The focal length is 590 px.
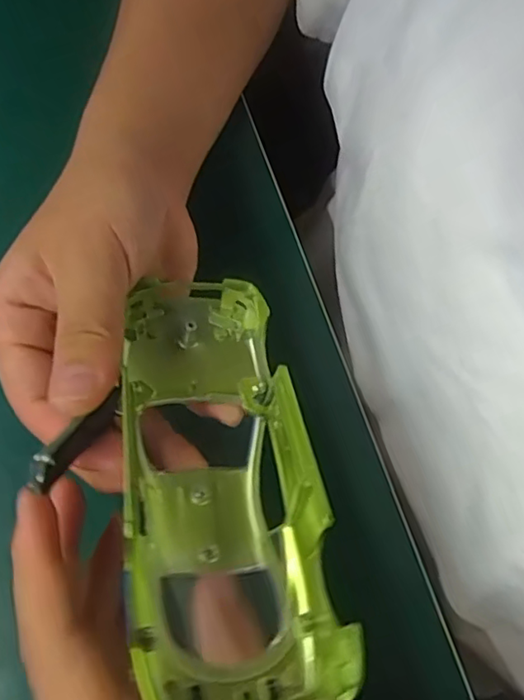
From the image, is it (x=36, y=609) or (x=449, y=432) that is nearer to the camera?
(x=36, y=609)

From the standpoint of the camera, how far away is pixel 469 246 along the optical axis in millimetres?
191

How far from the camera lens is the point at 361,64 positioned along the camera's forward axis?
9.63 inches

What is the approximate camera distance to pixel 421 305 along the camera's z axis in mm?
216

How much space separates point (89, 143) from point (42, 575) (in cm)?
15.0

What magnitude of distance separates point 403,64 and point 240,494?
0.536 feet

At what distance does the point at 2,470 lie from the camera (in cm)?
24.6

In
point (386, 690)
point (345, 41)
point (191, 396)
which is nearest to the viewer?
point (191, 396)

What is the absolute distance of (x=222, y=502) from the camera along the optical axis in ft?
0.63

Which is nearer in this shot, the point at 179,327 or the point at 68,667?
the point at 68,667

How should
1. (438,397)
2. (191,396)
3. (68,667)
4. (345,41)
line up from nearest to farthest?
1. (68,667)
2. (191,396)
3. (438,397)
4. (345,41)

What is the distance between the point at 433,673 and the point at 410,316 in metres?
0.17

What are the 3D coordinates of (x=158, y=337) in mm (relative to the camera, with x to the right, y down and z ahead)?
(-39, -5, 210)

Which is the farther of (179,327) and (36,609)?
(179,327)

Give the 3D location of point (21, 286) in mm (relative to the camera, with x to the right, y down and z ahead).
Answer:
(-81, -21, 186)

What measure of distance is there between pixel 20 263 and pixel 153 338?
0.174 feet

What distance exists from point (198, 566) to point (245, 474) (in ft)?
0.11

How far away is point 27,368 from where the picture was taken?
0.605ft

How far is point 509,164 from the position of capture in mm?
177

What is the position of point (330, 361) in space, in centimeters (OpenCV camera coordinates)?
(4.9, 0.7, 46.5)

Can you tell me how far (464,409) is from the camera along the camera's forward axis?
0.21 m

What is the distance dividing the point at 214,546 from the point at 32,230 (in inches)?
4.69

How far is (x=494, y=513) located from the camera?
212 mm
